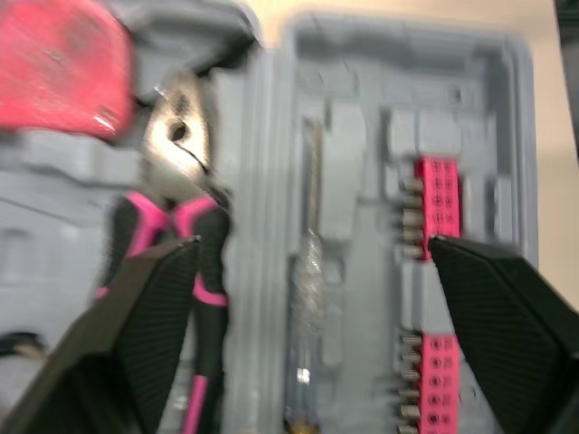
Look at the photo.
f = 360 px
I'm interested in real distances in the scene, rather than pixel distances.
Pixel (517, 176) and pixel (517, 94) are 41mm apart.
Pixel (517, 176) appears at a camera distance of 167mm.
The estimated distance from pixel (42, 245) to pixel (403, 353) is 166mm.
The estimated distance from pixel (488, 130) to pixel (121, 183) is 176mm.
